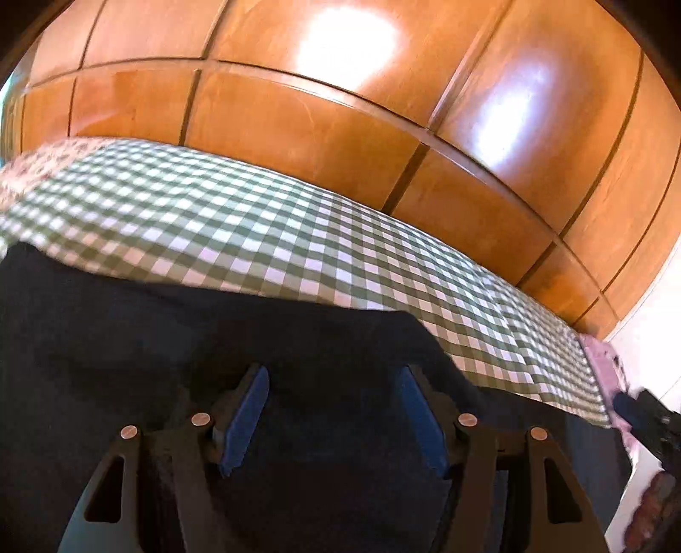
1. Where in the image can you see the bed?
(264, 238)
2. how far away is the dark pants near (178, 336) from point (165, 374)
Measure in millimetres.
25 mm
